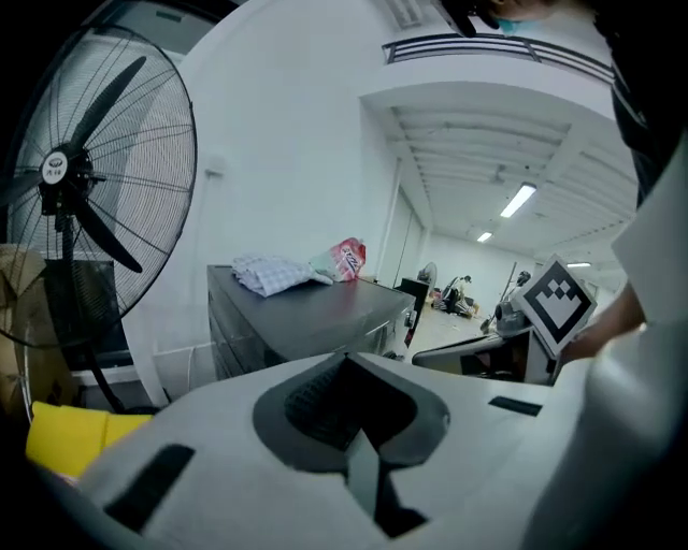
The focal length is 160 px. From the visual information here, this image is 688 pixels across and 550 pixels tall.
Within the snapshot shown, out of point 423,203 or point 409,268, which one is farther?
point 409,268

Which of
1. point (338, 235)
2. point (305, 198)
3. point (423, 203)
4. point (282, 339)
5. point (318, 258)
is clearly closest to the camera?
point (282, 339)

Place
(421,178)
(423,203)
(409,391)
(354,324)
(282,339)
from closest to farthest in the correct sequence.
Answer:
(409,391)
(282,339)
(354,324)
(421,178)
(423,203)

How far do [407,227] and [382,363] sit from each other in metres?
3.951

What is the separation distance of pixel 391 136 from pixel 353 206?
1.183 m

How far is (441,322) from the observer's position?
11.726 ft

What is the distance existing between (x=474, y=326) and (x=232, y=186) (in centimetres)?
530.5

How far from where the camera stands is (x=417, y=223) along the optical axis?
14.133ft

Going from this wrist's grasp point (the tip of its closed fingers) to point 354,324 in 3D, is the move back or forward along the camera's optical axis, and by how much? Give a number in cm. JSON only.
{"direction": "forward", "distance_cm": 17.5}

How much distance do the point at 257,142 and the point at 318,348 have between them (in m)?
0.960

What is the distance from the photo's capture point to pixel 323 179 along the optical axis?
1.055m

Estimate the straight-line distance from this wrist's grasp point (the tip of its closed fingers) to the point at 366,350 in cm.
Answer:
17.8

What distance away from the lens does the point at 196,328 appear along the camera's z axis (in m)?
0.622

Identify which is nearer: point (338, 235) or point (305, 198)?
point (305, 198)

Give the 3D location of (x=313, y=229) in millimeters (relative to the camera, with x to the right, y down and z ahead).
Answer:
(-220, -315, 1118)

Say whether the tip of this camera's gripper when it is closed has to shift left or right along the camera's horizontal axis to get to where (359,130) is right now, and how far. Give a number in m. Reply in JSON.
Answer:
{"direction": "right", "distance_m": 0.129}

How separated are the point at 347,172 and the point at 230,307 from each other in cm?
135.7

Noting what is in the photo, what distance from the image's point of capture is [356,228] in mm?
1565

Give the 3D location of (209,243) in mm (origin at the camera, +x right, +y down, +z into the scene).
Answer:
(-619, -139, 611)

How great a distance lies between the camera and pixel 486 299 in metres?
4.028

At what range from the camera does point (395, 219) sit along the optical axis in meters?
2.798

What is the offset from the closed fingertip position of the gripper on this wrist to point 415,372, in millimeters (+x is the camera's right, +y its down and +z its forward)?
(32, 3, -30)

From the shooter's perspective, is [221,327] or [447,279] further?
[447,279]

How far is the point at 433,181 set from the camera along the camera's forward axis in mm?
2615

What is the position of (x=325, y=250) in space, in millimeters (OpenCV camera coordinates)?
(-153, -182, 1282)

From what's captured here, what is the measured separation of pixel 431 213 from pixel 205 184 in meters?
5.087

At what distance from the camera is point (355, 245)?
2.352 feet
